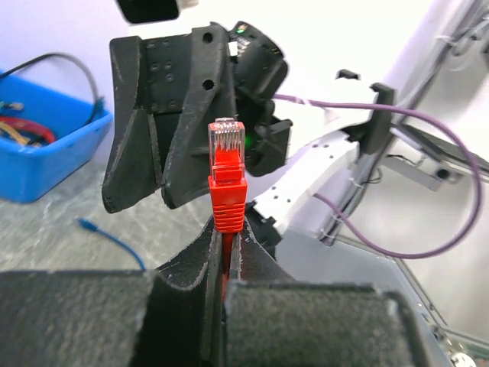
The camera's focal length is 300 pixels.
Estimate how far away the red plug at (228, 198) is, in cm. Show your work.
True span: about 1.2 cm
Edges: (211, 198), (245, 198)
Apparent span = 245 - 211 = 34 px
Distance = focal length * true span / apparent span = 300 * 1.2 / 34 = 10.6 cm
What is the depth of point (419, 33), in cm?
65.3
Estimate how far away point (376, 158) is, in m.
0.714
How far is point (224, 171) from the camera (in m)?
0.102
